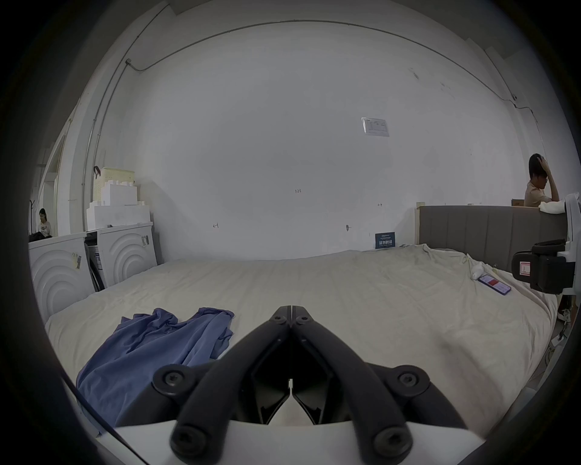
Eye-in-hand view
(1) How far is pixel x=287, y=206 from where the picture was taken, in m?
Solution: About 1.195 metres.
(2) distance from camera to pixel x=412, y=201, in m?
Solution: Pixel x=412, y=201 sits about 1.139 metres away.
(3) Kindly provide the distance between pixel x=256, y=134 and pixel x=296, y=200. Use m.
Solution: About 0.591 metres, straight-line.
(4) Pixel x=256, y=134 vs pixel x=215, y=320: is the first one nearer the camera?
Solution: No
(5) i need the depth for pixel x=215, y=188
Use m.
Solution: Around 1.203 metres.
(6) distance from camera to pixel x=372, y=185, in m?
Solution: Pixel x=372, y=185 sits about 1.148 metres away.
